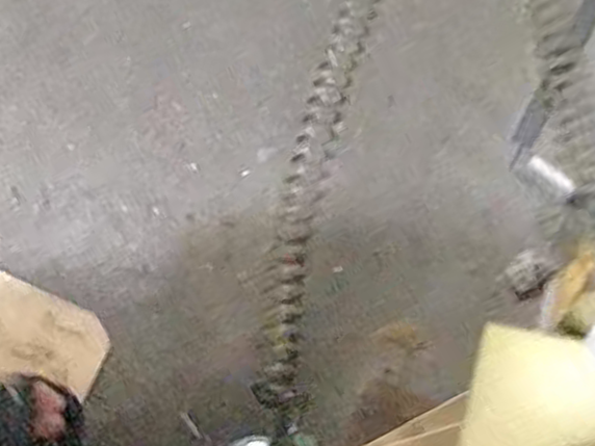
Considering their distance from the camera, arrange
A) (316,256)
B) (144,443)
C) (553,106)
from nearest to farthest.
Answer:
1. (144,443)
2. (316,256)
3. (553,106)

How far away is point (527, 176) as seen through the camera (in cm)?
122.2

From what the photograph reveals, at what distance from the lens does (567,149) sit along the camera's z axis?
1241 millimetres

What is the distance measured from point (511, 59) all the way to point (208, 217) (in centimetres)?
55.0

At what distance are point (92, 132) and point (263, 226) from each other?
30.0 cm

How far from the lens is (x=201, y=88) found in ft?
3.898

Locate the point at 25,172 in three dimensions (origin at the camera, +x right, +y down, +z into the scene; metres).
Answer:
(-0.412, -0.077, 1.119)

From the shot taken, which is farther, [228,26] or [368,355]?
[228,26]

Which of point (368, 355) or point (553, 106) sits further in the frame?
point (553, 106)

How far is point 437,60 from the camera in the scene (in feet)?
4.120

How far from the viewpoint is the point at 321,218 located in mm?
1152

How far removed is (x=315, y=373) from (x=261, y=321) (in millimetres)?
107

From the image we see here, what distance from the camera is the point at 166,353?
1073 millimetres

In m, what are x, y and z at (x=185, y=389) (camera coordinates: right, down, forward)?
(-0.160, 0.237, 1.057)

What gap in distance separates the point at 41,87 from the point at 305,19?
1.411 ft

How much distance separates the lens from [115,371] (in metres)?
1.057

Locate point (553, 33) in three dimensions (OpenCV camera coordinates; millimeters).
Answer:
(405, -300, 1300)

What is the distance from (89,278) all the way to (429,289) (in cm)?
50.5

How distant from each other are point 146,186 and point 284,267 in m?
0.240

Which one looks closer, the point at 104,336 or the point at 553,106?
the point at 104,336

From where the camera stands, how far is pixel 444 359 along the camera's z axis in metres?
1.114

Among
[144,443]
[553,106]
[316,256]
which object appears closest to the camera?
[144,443]

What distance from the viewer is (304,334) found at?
3.580 ft
